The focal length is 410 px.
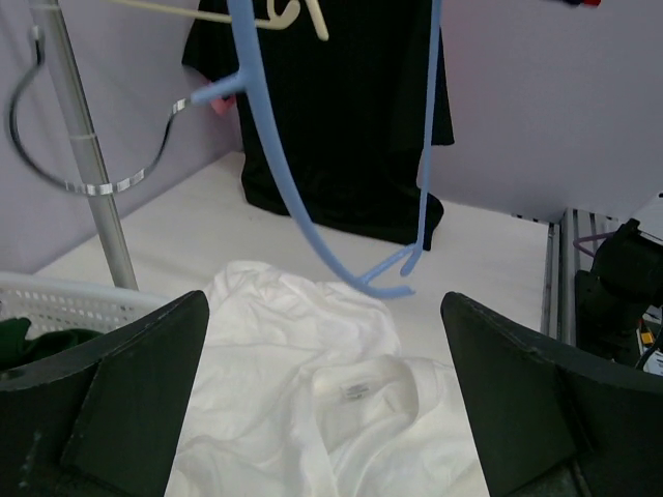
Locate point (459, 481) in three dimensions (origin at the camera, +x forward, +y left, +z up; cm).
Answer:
(36.1, -11.4, -20.8)

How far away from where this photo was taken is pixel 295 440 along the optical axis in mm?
365

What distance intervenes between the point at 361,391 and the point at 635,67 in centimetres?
66.7

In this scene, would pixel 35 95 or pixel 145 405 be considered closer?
pixel 145 405

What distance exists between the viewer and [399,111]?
0.585m

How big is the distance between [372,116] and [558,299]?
39.9 centimetres

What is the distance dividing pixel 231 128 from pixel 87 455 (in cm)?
95.3

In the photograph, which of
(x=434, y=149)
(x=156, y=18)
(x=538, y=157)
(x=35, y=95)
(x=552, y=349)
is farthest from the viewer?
(x=434, y=149)

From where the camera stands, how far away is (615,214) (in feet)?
2.506

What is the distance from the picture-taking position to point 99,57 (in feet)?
1.988

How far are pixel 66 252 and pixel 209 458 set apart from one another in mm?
500

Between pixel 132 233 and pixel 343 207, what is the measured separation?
1.214ft

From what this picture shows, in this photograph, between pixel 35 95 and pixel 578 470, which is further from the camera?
pixel 35 95

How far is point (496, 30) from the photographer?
680 millimetres

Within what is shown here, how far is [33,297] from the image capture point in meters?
0.438

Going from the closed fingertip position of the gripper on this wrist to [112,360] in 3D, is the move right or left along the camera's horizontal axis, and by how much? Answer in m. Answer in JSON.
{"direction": "left", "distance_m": 0.045}

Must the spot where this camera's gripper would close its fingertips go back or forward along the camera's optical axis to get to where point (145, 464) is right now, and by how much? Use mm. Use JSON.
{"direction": "back", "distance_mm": 50}

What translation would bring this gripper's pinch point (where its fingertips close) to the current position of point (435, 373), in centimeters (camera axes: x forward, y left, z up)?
(24.1, -10.1, -9.8)

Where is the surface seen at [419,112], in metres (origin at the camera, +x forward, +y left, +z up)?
(0.582, -0.124, 0.202)

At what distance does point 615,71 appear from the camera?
0.648 metres

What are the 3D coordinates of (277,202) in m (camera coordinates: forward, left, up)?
(0.749, 0.104, 0.092)

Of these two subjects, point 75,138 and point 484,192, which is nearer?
point 75,138

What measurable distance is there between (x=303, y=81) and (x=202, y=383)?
51.7cm

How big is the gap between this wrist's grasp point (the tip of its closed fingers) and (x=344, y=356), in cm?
33.0

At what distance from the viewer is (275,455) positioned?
367mm

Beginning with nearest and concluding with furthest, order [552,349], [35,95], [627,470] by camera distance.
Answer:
1. [627,470]
2. [552,349]
3. [35,95]

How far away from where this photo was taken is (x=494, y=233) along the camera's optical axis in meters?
0.718
